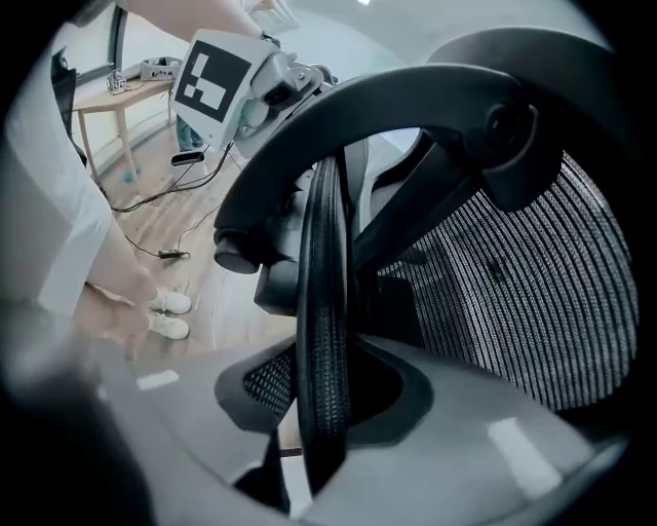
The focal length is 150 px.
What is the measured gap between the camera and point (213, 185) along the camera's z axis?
117.4cm

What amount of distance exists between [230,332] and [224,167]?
159.0cm

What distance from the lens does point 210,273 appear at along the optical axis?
0.891m

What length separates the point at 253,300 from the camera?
96.6 centimetres

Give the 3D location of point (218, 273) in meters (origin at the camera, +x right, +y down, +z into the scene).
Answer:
(-0.758, 0.097, 0.919)

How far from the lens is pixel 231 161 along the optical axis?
4.594 ft

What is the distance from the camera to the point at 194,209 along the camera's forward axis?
1002mm

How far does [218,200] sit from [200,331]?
3.453ft

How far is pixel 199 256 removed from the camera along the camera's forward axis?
35.27 inches

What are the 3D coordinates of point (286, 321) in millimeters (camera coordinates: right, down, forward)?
(-301, 430, 1021)

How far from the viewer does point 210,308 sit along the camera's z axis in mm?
803

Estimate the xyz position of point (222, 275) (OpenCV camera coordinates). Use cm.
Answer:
(-73.0, 11.1, 92.7)

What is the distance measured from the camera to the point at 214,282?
882 mm

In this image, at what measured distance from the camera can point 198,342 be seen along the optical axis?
685mm
